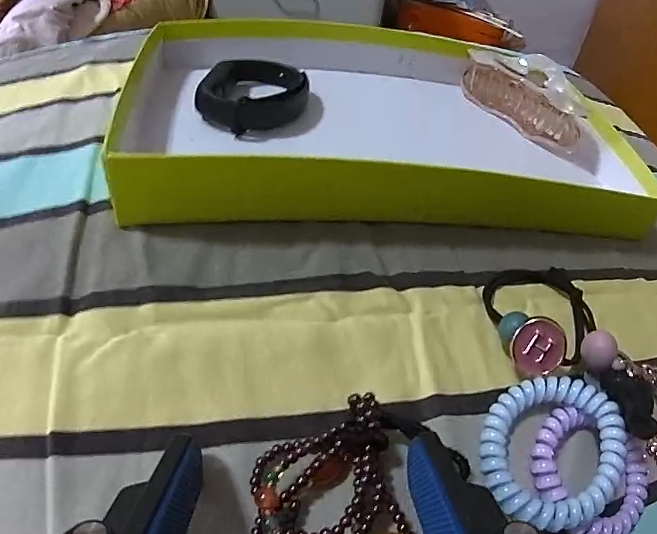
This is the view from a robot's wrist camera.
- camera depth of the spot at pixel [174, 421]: 5in
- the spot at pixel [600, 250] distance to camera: 8in
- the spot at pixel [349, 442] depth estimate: 5in
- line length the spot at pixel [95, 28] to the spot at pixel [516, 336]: 31in
